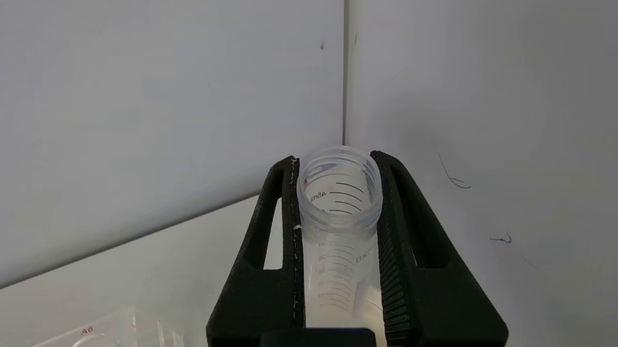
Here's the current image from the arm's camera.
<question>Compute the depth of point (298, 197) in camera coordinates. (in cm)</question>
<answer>14.3 centimeters.</answer>
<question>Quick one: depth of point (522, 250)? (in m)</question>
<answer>0.159 meters.</answer>
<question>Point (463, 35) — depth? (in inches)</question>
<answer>5.8 inches.</answer>
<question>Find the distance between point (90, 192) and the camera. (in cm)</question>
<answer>25.8 centimeters.</answer>
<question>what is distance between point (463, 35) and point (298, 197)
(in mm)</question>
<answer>102 millimeters.</answer>
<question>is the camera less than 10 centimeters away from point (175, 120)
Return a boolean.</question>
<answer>False</answer>
